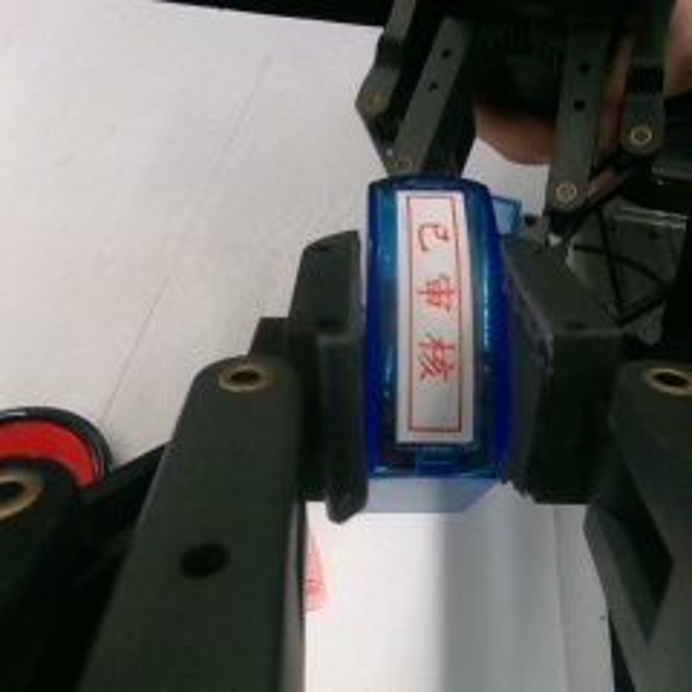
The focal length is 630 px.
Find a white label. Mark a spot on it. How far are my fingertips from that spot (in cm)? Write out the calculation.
Where the fingertips would meet: pixel (408, 319), depth ≈ 10.8 cm
White label: pixel (433, 237), depth ≈ 10.7 cm
Ahead = object depth − fingertip depth = 10.7 − 10.8 = -0.1 cm
Right of the fingertips ≈ 0.4 cm
Down from the fingertips ≈ -1.4 cm
Total distance = √(ahead² + right² + down²) = √((-0.1)² + 0.4² + (-1.4)²) = 1.5 cm
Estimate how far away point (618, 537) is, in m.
0.08
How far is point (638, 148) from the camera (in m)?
0.15
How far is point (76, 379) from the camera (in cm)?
26.2
